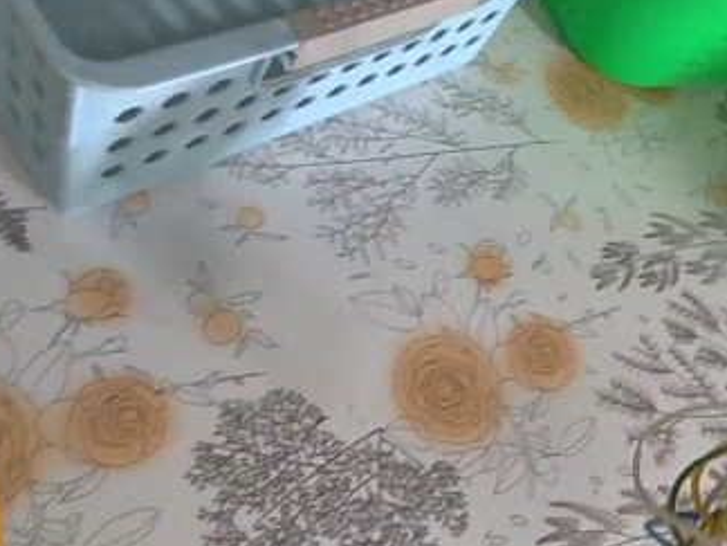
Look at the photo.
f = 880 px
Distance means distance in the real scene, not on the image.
[INFO] Euclidean distance the spot at (x=32, y=311) to the spot at (x=167, y=86): 8.6 centimetres
[INFO] Euclidean distance the spot at (x=687, y=237) to the spot at (x=369, y=455): 18.1 centimetres
[INFO] Euclidean distance the spot at (x=597, y=461) to the spot at (x=497, y=64): 17.9 centimetres
